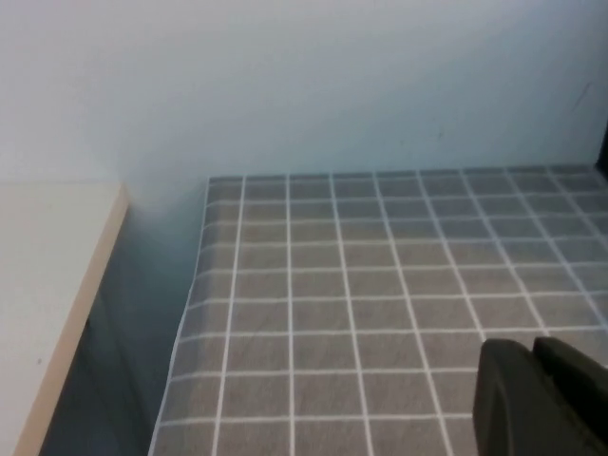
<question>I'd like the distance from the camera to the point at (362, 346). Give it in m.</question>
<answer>0.445 meters</answer>
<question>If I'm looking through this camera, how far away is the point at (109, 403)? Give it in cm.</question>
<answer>77.7 centimeters</answer>
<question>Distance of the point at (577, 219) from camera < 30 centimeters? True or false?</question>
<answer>false</answer>
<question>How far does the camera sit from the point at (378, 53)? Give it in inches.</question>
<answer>22.9 inches</answer>
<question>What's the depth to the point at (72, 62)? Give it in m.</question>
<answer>0.570 meters</answer>
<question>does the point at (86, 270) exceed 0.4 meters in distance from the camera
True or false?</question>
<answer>true</answer>
